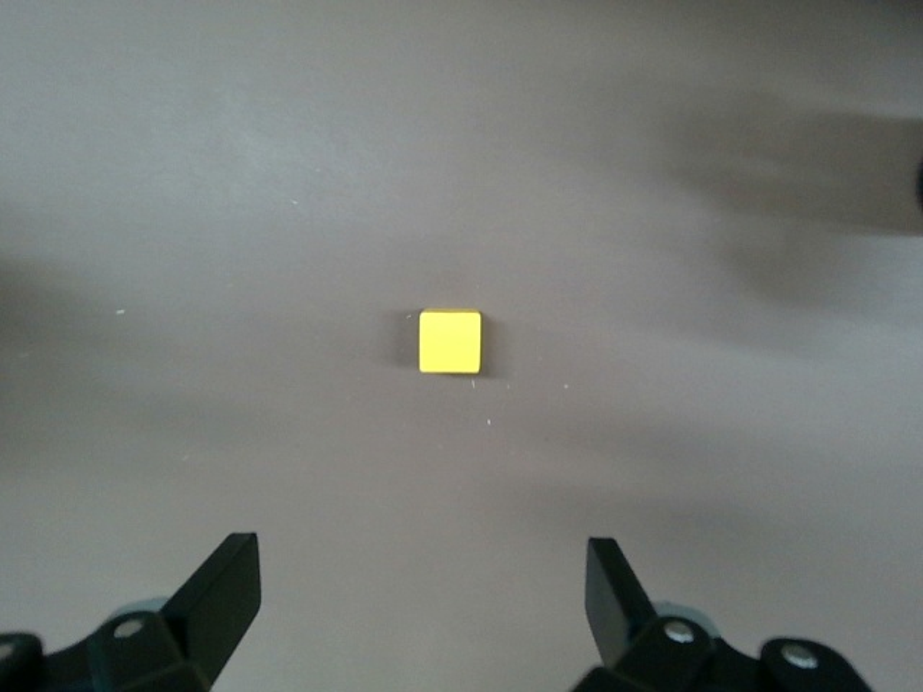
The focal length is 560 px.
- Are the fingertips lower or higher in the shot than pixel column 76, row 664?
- In the shot, the fingertips appear higher than pixel column 76, row 664.
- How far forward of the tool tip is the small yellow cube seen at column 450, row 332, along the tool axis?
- That'd be 30.2 centimeters.
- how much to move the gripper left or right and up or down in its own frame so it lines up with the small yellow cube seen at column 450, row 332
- It's 0.2 centimeters right and 3.8 centimeters up.
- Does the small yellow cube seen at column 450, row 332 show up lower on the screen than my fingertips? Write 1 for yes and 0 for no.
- 0.
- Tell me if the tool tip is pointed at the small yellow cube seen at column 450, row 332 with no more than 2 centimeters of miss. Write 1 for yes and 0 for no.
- 0
